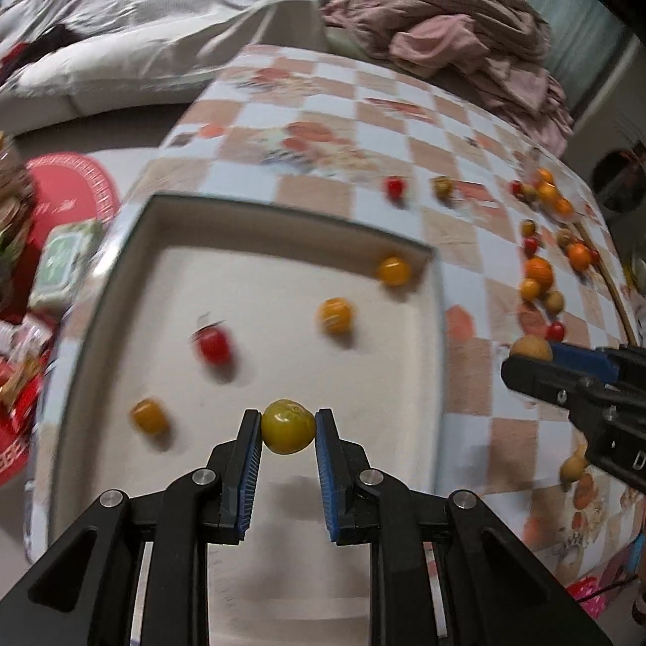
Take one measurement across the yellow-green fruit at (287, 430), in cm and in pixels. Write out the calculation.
Real size: about 2.2 cm
Edges: (285, 399), (290, 454)
Size in pixels = sqrt((290 - 285)^2 + (454 - 399)^2) = 55 px
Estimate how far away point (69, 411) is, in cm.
13.7
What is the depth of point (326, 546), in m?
0.15
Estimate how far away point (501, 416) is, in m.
0.20
